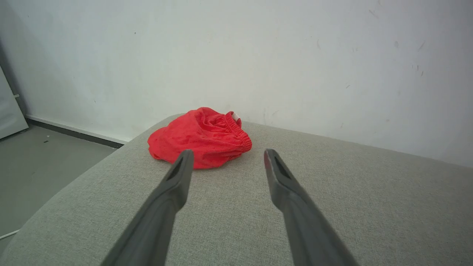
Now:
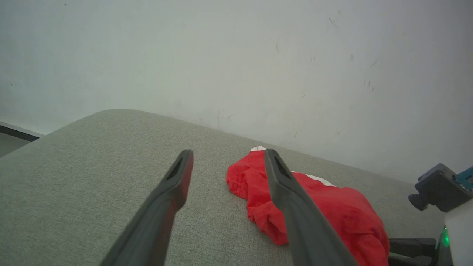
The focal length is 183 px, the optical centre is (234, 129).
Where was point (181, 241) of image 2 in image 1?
[257, 203]
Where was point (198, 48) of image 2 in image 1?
[245, 54]
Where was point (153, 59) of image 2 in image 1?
[206, 68]
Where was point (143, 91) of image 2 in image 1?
[198, 96]
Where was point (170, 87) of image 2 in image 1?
[221, 90]
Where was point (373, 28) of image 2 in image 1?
[416, 13]
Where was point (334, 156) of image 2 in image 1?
[385, 145]
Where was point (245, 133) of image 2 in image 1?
[290, 127]
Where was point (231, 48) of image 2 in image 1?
[274, 50]
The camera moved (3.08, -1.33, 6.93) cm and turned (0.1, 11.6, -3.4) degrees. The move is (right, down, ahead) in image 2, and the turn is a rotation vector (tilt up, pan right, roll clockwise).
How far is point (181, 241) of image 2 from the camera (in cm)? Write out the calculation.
In image 1: (257, 203)
Lens distortion: small
Without the rotation = (257, 203) rotated by (-0.1, -11.6, 3.4) degrees = (215, 203)
Disparity in y = 203 - 241 = -38 px
Pixels from centre = 203 - 129 = 74 px
Depth = (focal length · move down - pixels from centre · move ahead) / disparity = (183 · (-1.33) - 74 · 6.93) / (-38) = (-243.39 - 512.82) / (-38) = -756.21 / (-38) = 19.9 cm
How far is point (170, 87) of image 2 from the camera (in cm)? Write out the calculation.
In image 1: (221, 90)
Lens distortion: small
Without the rotation = (221, 90) rotated by (-0.1, -11.6, 3.4) degrees = (185, 87)
Disparity in x = 185 - 170 = 15 px
Pixels from centre = 185 - 234 = -49 px
Depth = (focal length · move right - pixels from centre · move ahead) / disparity = (183 · 3.08 - (-49) · 6.93) / 15 = (563.64 - (-339.57)) / 15 = 903.21 / 15 = 60.2 cm
